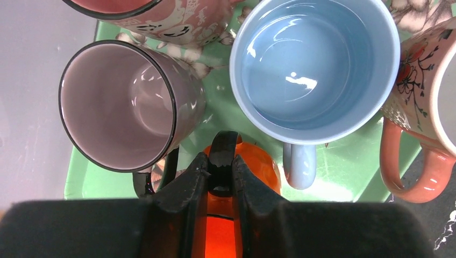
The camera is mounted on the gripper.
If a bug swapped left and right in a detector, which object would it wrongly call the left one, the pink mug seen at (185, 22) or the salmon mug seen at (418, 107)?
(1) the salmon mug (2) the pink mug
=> 1
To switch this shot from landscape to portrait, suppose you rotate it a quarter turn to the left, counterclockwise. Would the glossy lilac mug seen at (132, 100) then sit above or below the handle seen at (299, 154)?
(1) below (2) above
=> 1
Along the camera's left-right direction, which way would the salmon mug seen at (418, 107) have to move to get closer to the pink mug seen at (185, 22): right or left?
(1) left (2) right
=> 1
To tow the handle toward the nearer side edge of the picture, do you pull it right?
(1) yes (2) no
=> 1
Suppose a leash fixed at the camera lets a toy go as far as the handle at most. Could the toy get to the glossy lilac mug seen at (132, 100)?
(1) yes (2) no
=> 2
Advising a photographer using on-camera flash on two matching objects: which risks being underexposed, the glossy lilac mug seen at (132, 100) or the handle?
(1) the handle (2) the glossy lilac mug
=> 2
